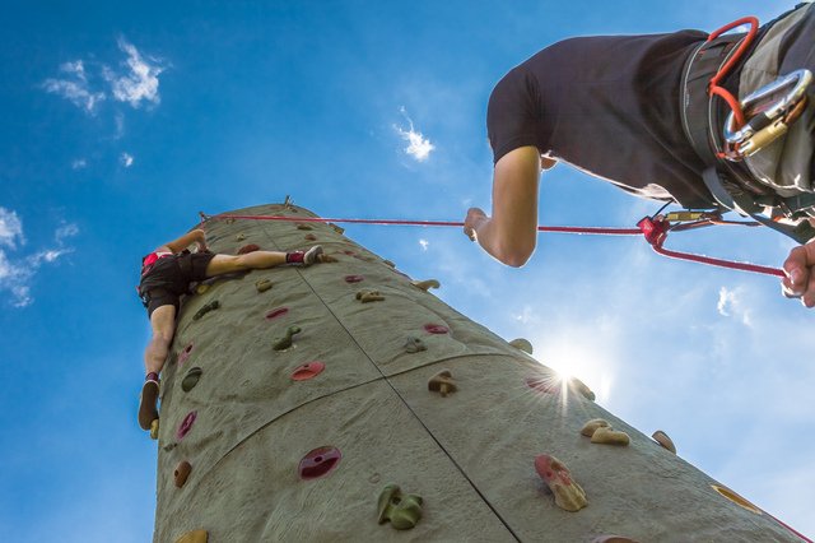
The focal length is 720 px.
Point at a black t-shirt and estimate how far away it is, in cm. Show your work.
Pixel: (604, 112)
Endpoints: (497, 84), (701, 161)
Size in the image = sqrt((701 - 497)^2 + (161 - 84)^2) = 218 px
Physical size ≈ 45.1 cm
Distance from the camera = focal length * physical size / size in the image = 720 * 45.1 / 218 = 149.0 cm
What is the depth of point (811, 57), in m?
1.157
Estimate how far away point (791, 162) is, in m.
1.231
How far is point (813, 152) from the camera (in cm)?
119.6
